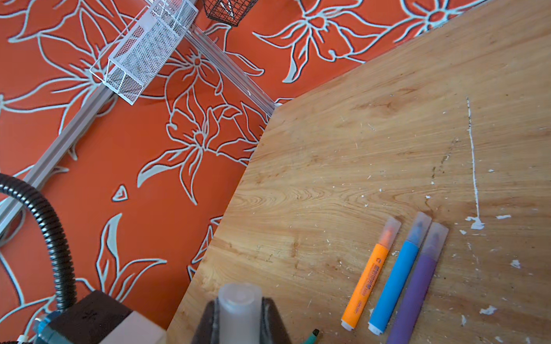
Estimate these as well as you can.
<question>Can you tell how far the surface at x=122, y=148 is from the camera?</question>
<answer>approx. 62.2 centimetres</answer>
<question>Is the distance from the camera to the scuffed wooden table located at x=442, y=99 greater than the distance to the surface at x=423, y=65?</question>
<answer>no</answer>
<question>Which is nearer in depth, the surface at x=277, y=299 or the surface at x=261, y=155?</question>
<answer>the surface at x=277, y=299</answer>
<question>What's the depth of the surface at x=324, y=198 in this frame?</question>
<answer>approx. 47.0 centimetres</answer>
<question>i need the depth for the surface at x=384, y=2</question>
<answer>approx. 53.4 centimetres</answer>
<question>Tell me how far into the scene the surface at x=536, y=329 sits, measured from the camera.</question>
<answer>approx. 22.9 centimetres</answer>
